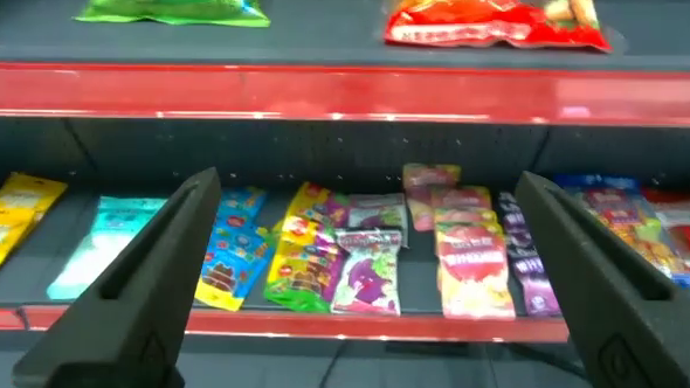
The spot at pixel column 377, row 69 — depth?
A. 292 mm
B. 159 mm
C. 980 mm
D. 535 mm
A
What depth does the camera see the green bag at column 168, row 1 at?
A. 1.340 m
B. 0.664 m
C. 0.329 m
C
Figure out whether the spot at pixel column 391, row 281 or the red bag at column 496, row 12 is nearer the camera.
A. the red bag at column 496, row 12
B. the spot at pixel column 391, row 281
A
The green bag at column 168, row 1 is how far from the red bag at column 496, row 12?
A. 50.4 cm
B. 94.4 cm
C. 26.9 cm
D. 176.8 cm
C
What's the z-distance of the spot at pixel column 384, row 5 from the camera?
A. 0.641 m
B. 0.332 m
B
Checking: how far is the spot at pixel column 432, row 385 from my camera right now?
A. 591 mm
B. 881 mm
B
